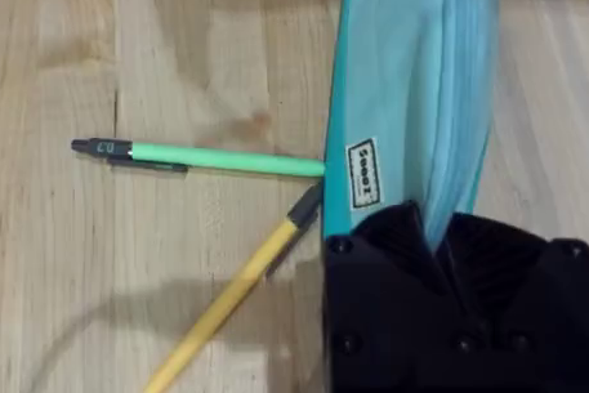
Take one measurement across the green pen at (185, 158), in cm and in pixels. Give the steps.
True span ~ 14.2 cm
Endpoints: (72, 147), (322, 172)
Span in the image = sqrt((322 - 72)**2 + (172 - 147)**2) = 251 px
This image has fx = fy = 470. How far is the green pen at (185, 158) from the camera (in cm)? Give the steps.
Distance from the camera = focal length * true span / span in the image = 470 * 14.2 / 251 = 26.6 cm
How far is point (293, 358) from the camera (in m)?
0.244
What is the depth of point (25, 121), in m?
0.272
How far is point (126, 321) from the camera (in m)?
0.244
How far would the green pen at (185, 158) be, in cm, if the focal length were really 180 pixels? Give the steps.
Distance from the camera = focal length * true span / span in the image = 180 * 14.2 / 251 = 10.2 cm
